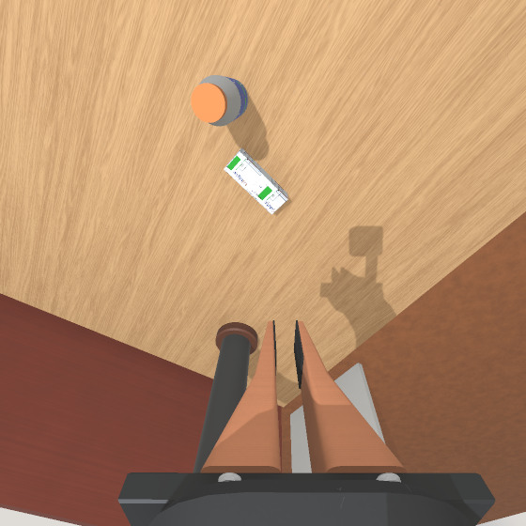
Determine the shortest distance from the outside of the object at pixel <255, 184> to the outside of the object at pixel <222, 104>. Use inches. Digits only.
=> 1.5
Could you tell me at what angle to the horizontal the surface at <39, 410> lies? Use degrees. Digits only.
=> 90
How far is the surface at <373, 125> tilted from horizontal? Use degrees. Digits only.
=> 0
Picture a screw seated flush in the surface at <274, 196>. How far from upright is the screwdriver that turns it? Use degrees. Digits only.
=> 1
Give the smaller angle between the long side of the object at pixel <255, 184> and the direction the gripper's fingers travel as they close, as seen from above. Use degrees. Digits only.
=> 44
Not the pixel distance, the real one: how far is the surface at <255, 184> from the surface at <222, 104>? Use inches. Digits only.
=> 5.9
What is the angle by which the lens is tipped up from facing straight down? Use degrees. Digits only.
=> 33
